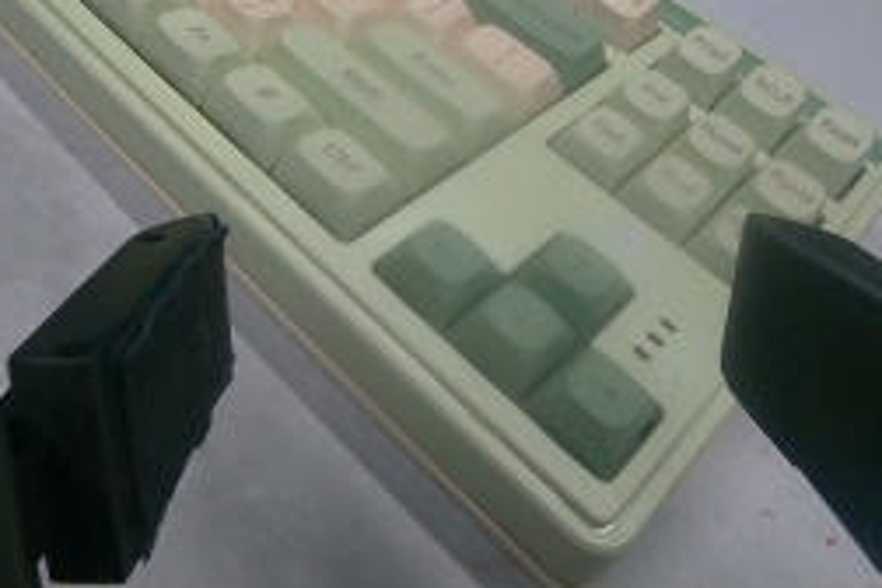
Query: Assess: is the Ctrl key located at (334, 176) narrow enough for a finger spread of 9 mm? Return a boolean.
Result: False
Query: Can you tell me if the Ctrl key located at (334, 176) is right or left of the keyboard located at (477, 138) in this shot?
Result: Left
